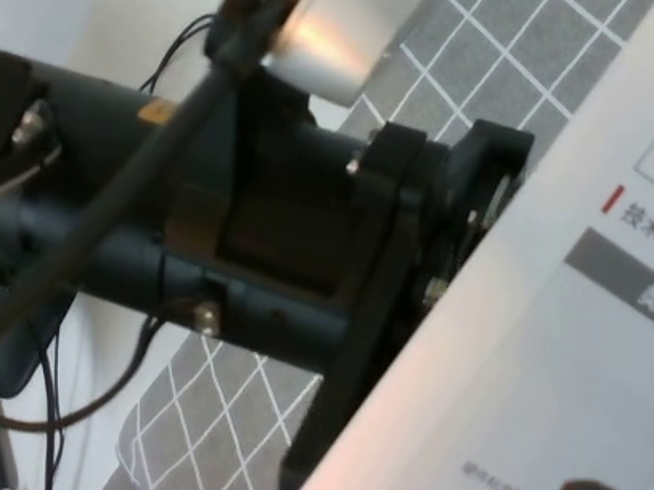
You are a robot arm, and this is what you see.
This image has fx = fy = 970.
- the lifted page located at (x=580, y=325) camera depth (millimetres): 151
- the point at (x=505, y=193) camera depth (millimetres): 267
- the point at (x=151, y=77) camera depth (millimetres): 907
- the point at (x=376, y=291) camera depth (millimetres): 222
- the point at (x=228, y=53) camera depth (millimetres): 179
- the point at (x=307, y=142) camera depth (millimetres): 248
